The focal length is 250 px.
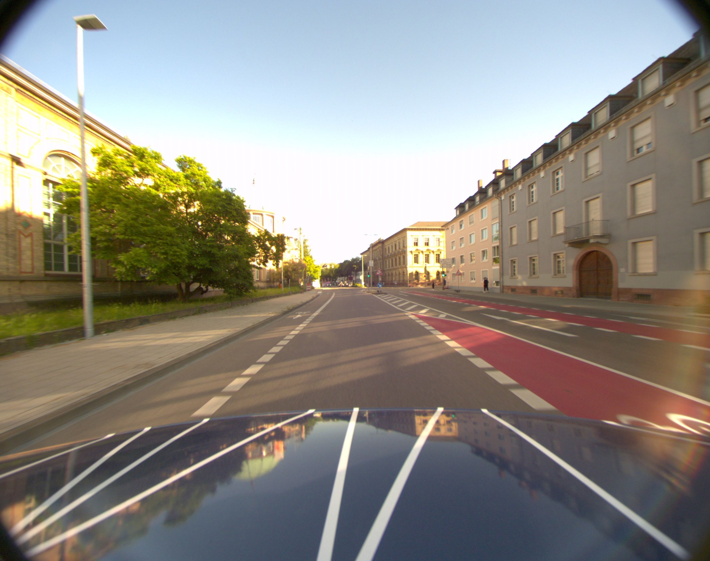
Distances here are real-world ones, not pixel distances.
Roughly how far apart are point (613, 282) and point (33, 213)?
30.8 m

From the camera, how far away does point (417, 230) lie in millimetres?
69638

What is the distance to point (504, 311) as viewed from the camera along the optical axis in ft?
40.5

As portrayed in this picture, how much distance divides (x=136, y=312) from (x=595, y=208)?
27041 millimetres

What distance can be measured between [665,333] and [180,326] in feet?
51.2

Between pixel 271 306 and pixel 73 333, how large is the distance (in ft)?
34.6

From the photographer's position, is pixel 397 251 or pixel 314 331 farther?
pixel 397 251

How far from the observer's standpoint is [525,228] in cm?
2405

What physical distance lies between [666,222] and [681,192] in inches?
59.1

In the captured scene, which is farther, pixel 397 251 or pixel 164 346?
pixel 397 251

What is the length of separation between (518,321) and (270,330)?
936 cm

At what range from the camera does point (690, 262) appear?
480 inches

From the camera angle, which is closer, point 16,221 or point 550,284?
point 16,221

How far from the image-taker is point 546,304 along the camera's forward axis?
1693cm

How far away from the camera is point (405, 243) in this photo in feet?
234

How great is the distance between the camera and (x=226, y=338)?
24.8ft

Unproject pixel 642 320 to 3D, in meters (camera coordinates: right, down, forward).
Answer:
(11.22, 1.46, 9.78)

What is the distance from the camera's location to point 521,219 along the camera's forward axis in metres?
24.7

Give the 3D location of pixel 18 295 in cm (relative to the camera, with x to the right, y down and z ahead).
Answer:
(-1332, 48, 984)

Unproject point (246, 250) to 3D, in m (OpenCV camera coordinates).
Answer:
(-5.70, -1.70, 12.88)

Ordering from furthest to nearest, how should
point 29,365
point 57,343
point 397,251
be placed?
point 397,251
point 57,343
point 29,365

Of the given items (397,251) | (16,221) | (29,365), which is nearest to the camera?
(29,365)

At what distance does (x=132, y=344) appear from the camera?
664 centimetres
